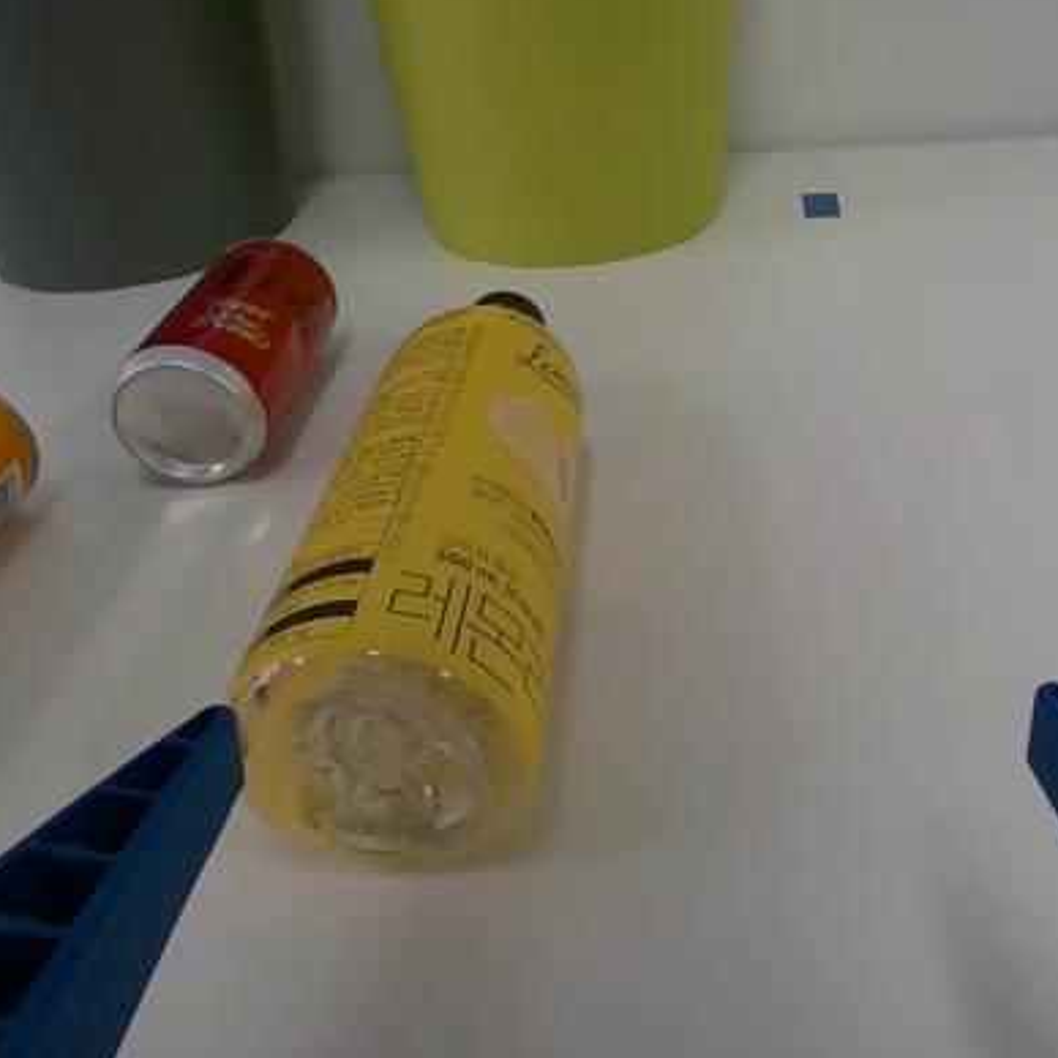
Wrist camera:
What's the camera's distance to the red can?
(1) 0.358 meters
(2) 0.182 meters
Answer: 1
I need the width of the red can.
(1) 0.054 meters
(2) 0.101 meters
Answer: 1
Where along the depth axis is the yellow bottle, counting from the camera?
(1) 0.102 meters
(2) 0.148 meters
(3) 0.215 meters
(4) 0.312 meters
Answer: 3
